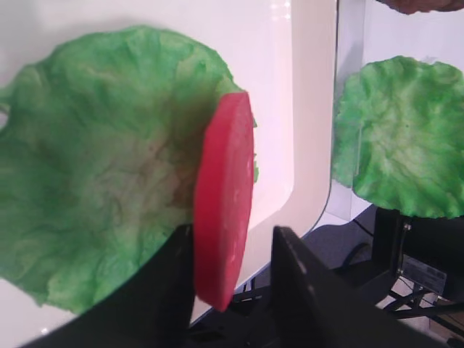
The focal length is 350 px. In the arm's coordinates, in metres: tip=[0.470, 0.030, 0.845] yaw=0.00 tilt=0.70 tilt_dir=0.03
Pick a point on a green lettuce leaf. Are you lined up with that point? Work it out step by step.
Green lettuce leaf: pixel (95, 182)
Spot straight below the gripper: (164, 194)
Error right in the picture ≈ -0.028 m
Error up in the picture ≈ 0.014 m
Picture right, in the arm's axes = (cos(yaw), sin(yaw)) = (cos(0.00), sin(0.00)) = (1.000, 0.000)
Picture up, in the arm's axes = (-sin(yaw), cos(yaw)) = (0.000, 1.000)
Move = error right × picture right + error up × picture up = -0.028 × (1.000, 0.000) + 0.014 × (0.000, 1.000) = (-0.028, 0.014) m
Goal = tip + move = (0.470, 0.030) + (-0.028, 0.014) = (0.442, 0.044) m
Length of the move = √((-0.028)² + 0.014²) = 0.031 m
Lined up (within 0.02 m)? 0.031 ≥ 0.02, so no
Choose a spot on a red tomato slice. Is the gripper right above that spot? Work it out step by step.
Red tomato slice: pixel (225, 196)
Spot straight below the gripper: (164, 194)
Error right in the picture ≈ -0.010 m (as if seen from straight overhead; perspective puts the point's pixel right of the landing spot)
Error up in the picture ≈ 0.022 m
Picture right, in the arm's axes = (cos(yaw), sin(yaw)) = (cos(0.00), sin(0.00)) = (1.000, 0.000)
Picture up, in the arm's axes = (-sin(yaw), cos(yaw)) = (0.000, 1.000)
Move = error right × picture right + error up × picture up = -0.010 × (1.000, 0.000) + 0.022 × (0.000, 1.000) = (-0.010, 0.022) m
Goal = tip + move = (0.470, 0.030) + (-0.010, 0.022) = (0.460, 0.052) m
Length of the move = √((-0.010)² + 0.022²) = 0.024 m
Lined up (within 0.02 m)? 0.024 ≥ 0.02, so no
